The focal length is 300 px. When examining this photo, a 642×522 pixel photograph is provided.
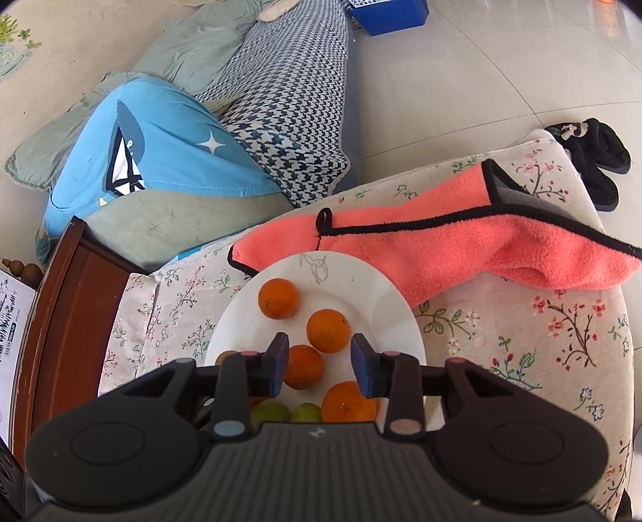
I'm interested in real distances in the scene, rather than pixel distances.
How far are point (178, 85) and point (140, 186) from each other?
0.74m

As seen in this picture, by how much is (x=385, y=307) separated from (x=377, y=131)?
787mm

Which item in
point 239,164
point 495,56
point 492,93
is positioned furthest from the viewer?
point 495,56

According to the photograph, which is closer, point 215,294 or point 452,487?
point 452,487

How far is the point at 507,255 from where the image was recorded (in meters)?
0.16

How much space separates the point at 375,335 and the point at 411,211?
0.09m

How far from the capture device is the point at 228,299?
1.045 feet

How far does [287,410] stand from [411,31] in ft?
5.20

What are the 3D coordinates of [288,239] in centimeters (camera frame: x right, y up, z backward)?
(-2.5, 2.8, -26.9)

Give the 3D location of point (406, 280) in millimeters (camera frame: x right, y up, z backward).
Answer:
(56, -6, -180)

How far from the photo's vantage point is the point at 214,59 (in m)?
0.85

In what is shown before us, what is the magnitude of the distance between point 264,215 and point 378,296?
0.22 metres

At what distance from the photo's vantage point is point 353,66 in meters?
0.92

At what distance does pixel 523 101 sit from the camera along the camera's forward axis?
570 mm

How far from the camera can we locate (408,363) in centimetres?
8.8

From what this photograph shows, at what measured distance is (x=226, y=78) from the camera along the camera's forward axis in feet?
2.43

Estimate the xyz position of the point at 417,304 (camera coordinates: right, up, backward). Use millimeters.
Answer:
(64, -21, -181)

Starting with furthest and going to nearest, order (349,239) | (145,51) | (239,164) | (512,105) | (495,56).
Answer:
(145,51), (495,56), (512,105), (239,164), (349,239)

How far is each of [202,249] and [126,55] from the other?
3.538 ft

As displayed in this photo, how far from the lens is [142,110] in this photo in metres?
0.23

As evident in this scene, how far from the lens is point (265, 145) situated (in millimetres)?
365

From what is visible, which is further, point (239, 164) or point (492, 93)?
point (492, 93)

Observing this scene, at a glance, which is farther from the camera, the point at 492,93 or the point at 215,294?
the point at 492,93
